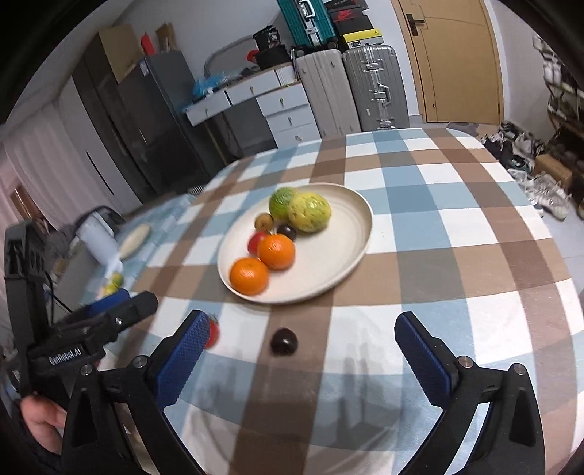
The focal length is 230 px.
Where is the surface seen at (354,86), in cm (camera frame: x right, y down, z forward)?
(35.7, -113.3, 119.1)

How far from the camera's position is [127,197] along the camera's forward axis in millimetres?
2467

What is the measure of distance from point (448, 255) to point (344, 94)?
152.4 cm

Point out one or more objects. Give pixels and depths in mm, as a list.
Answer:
- plum [284,341]: 188 mm

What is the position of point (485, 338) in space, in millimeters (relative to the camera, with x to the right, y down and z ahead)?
(164, 77, 138)

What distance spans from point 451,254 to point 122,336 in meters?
0.515

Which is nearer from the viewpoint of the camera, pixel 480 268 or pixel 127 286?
pixel 480 268

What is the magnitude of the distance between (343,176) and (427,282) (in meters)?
0.255

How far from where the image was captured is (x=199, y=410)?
0.172 m

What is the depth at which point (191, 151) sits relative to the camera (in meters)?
1.751

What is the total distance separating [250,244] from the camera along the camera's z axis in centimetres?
28.8

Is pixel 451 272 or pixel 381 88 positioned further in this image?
pixel 381 88

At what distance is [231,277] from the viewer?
0.235 meters

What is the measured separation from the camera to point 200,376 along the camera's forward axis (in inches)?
8.00

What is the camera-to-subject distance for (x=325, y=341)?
0.196 metres

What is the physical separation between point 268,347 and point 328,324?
65mm

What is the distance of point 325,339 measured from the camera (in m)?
0.198

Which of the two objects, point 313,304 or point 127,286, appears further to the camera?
point 127,286
